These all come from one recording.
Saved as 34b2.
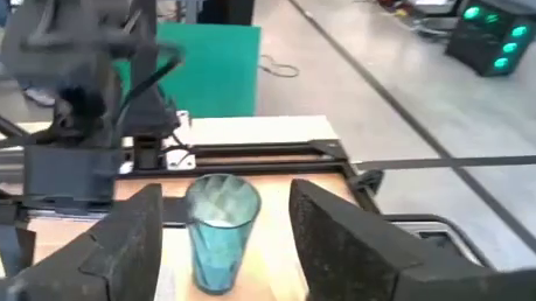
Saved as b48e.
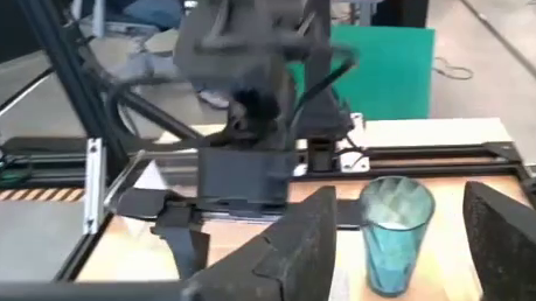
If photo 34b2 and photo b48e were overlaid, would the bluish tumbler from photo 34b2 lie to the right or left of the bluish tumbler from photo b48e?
left
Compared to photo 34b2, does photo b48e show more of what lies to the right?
no
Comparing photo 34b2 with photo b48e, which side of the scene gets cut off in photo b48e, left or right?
right
